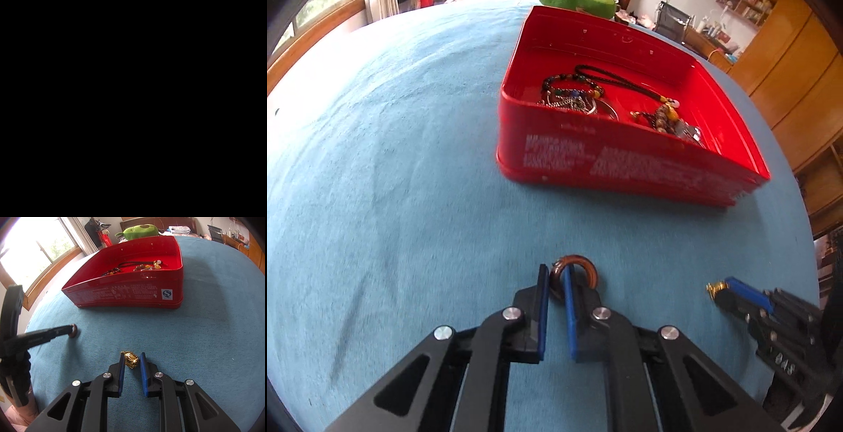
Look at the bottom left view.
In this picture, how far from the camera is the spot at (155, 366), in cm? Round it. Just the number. 9
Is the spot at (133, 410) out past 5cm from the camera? Yes.
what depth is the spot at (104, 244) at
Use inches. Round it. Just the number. 61
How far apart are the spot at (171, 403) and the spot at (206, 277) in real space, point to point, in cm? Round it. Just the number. 23
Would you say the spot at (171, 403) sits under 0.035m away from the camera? No.
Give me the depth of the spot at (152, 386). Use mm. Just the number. 70
